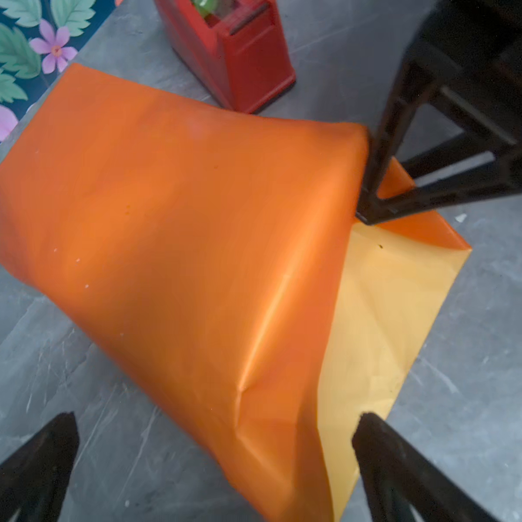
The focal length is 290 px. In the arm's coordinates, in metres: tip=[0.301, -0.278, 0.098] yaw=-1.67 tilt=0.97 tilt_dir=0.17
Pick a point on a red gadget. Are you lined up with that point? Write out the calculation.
Red gadget: at (233, 55)
Spot straight below the gripper: (228, 432)
Gap right in the picture ≈ 0.006 m
Gap up in the picture ≈ 0.226 m
Picture right, in the arm's axes = (cos(yaw), sin(yaw)) = (cos(-1.67), sin(-1.67)) = (-0.099, -0.995)
Picture up, in the arm's axes = (-sin(yaw), cos(yaw)) = (0.995, -0.099)
Move = gap right × picture right + gap up × picture up = 0.006 × (-0.099, -0.995) + 0.226 × (0.995, -0.099) = (0.224, -0.028) m
Target = tip + move = (0.301, -0.278) + (0.224, -0.028) = (0.525, -0.306) m
Distance to move = √(0.224² + (-0.028)²) = 0.226 m
Lined up (within 0.02 m)? 0.226 ≥ 0.02, so no
